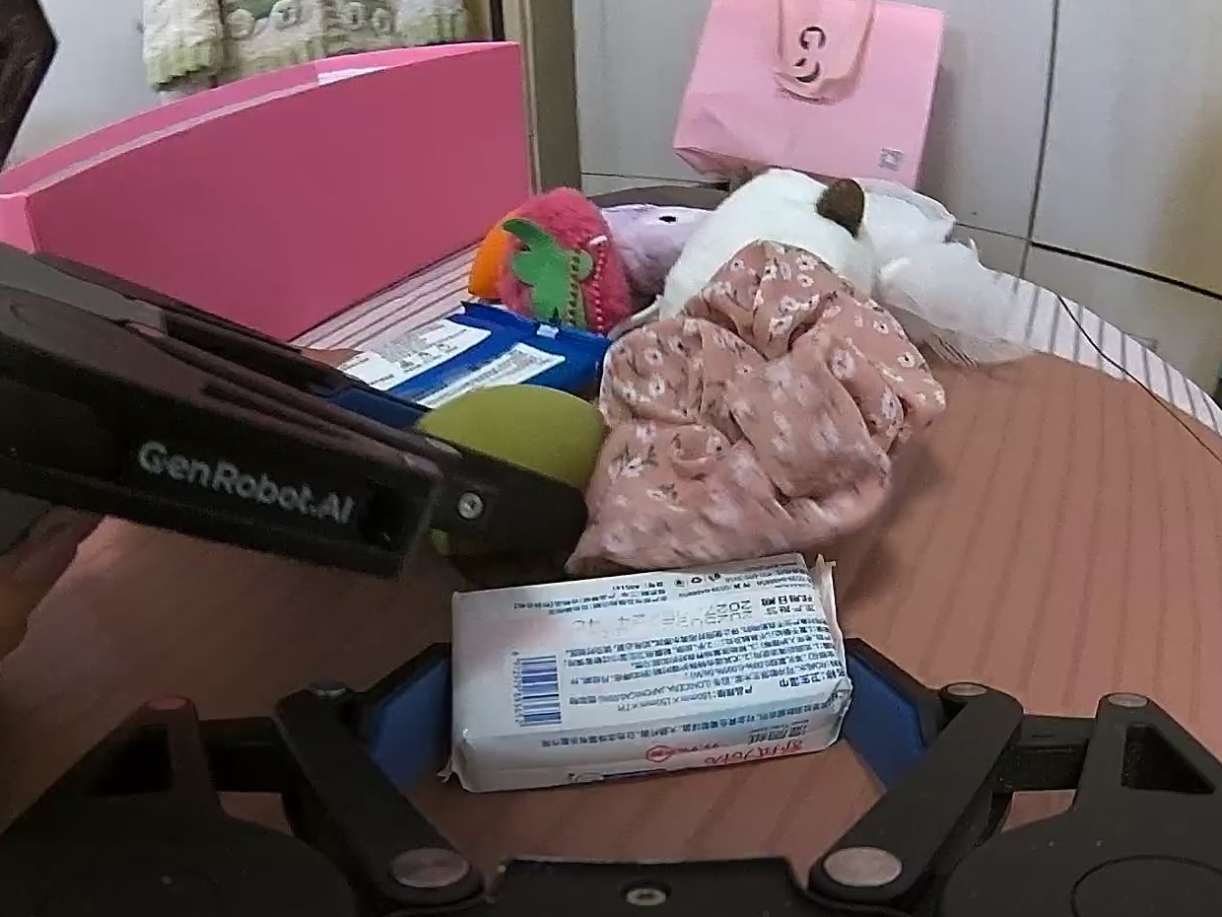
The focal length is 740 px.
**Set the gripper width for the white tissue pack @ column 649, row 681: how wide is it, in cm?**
approx. 3.7 cm

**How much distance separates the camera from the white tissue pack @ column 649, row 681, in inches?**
approx. 4.9 in

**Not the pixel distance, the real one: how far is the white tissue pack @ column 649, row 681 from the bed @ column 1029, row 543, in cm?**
approx. 13.4 cm

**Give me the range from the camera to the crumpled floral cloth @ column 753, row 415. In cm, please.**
approx. 16.5 cm

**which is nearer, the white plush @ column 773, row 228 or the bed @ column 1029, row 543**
the bed

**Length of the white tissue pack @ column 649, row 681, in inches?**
approx. 2.8 in

